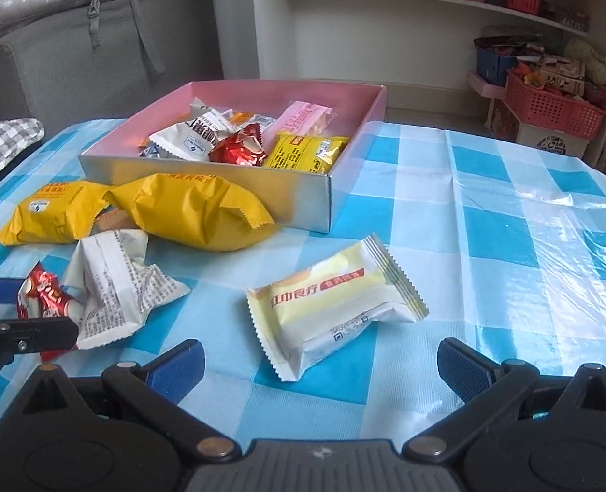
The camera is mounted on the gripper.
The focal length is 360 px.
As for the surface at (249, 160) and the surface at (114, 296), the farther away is the surface at (249, 160).
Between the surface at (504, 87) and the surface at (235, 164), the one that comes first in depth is the surface at (235, 164).
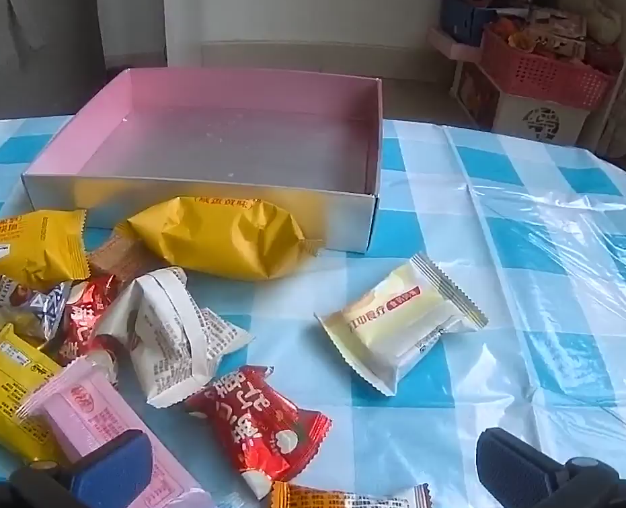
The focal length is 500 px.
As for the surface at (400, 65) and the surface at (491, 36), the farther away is the surface at (400, 65).
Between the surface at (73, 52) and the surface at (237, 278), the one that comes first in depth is the surface at (237, 278).
